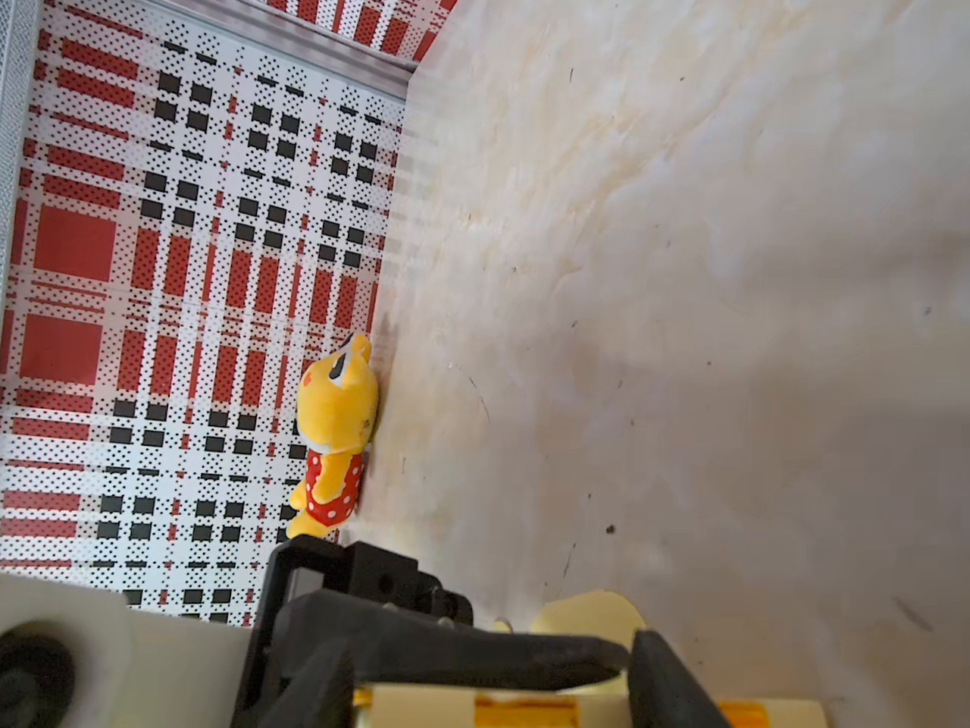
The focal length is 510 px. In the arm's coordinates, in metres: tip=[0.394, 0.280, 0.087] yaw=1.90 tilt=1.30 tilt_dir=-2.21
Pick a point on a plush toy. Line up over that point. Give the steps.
Plush toy: at (337, 394)
Where the gripper would land: (480, 672)
Error right in the image ≈ -0.387 m
Error up in the image ≈ 0.216 m
Image right, in the arm's axes = (cos(yaw), sin(yaw)) = (cos(1.90), sin(1.90)) = (-0.323, 0.946)
Image up, in the arm's axes = (-sin(yaw), cos(yaw)) = (-0.946, -0.323)
Move = error right * image right + error up * image up = -0.387 * (-0.323, 0.946) + 0.216 * (-0.946, -0.323) = (-0.079, -0.436) m
Target = tip + move = (0.394, 0.280) + (-0.079, -0.436) = (0.315, -0.156) m
Distance to move = sqrt((-0.079)^2 + (-0.436)^2) = 0.443 m
Lined up before the move (within 0.02 m)? 0.443 >= 0.02, so no
